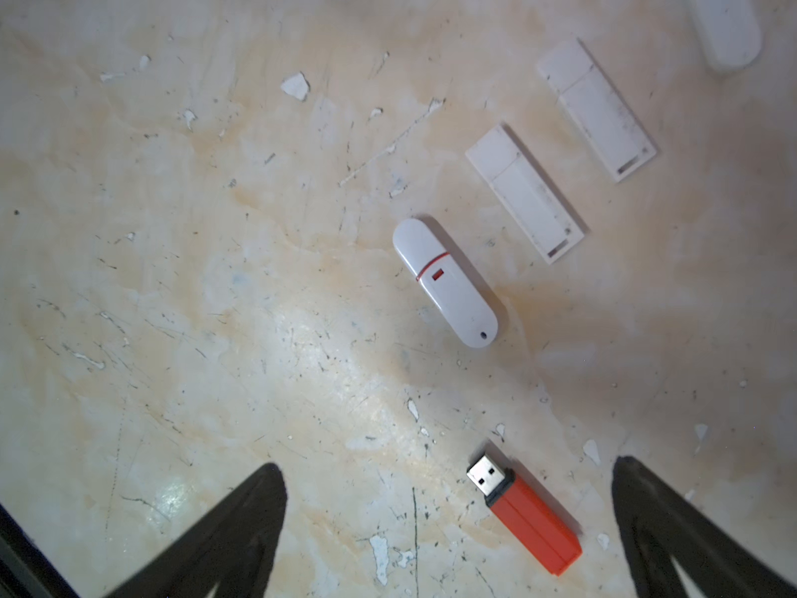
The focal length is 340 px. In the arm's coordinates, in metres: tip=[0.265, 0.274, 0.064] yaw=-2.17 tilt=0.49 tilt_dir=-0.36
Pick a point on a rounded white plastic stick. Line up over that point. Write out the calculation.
Rounded white plastic stick: at (447, 281)
Spot straight below the gripper: (463, 412)
Offset right in the picture ≈ -0.006 m
Offset up in the picture ≈ 0.054 m
Picture right, in the arm's axes = (cos(yaw), sin(yaw)) = (cos(-2.17), sin(-2.17)) = (-0.564, -0.826)
Picture up, in the arm's axes = (-sin(yaw), cos(yaw)) = (0.826, -0.564)
Move = offset right × picture right + offset up × picture up = -0.006 × (-0.564, -0.826) + 0.054 × (0.826, -0.564) = (0.048, -0.025) m
Goal = tip + move = (0.265, 0.274) + (0.048, -0.025) = (0.313, 0.249) m
Length of the move = √(0.048² + (-0.025)²) = 0.054 m
Lined up already (within 0.02 m)? 0.054 ≥ 0.02, so no
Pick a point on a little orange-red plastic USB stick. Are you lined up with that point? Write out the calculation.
Little orange-red plastic USB stick: at (536, 523)
Spot straight below the gripper: (463, 412)
Offset right in the picture ≈ 0.032 m
Offset up in the picture ≈ -0.039 m
Picture right, in the arm's axes = (cos(yaw), sin(yaw)) = (cos(-2.17), sin(-2.17)) = (-0.564, -0.826)
Picture up, in the arm's axes = (-sin(yaw), cos(yaw)) = (0.826, -0.564)
Move = offset right × picture right + offset up × picture up = 0.032 × (-0.564, -0.826) + (-0.039) × (0.826, -0.564) = (-0.050, -0.004) m
Goal = tip + move = (0.265, 0.274) + (-0.050, -0.004) = (0.215, 0.270) m
Length of the move = √((-0.050)² + (-0.004)²) = 0.050 m
Lined up (within 0.02 m)? 0.050 ≥ 0.02, so no
